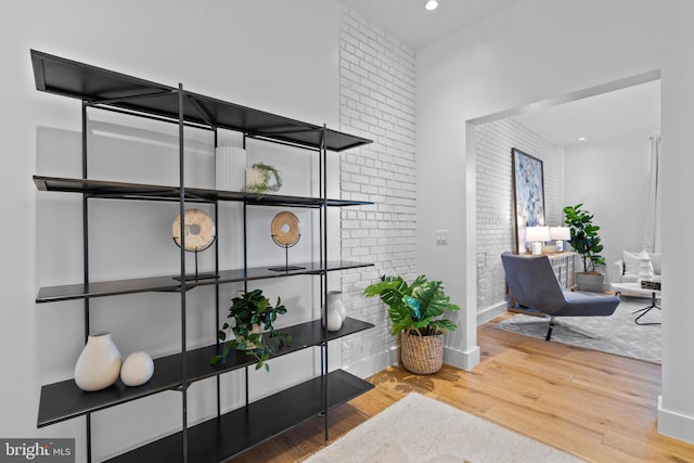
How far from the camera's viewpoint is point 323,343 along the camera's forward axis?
6.34 ft

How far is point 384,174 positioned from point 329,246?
0.91m

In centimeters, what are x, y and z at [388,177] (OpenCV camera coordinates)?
(38, -49, 291)

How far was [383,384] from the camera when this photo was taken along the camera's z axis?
8.47 ft

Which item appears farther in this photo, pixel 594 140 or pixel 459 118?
pixel 594 140

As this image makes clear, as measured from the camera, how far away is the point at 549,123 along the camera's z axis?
519cm

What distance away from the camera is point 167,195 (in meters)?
1.60

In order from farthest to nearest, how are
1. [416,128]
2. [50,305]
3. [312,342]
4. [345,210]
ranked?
[416,128] > [345,210] > [312,342] > [50,305]

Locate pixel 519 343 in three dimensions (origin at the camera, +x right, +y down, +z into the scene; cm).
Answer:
(187, 121, 348)

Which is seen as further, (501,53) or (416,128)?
(416,128)

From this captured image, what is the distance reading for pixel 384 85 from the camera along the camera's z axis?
2869 mm

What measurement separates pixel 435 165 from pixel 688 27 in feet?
5.62

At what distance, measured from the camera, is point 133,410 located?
159cm

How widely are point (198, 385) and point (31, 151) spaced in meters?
1.37

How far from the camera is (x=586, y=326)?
3.96m

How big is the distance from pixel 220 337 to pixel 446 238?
207 centimetres

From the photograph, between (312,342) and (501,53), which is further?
(501,53)

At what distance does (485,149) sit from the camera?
434cm

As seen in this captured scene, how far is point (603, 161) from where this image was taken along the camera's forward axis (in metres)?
6.26

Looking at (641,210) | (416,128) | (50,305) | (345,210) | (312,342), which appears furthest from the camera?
(641,210)

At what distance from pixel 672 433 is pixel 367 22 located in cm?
353

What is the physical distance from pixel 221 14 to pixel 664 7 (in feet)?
8.58

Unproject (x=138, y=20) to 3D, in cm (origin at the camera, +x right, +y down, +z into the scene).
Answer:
(-104, -105, 161)
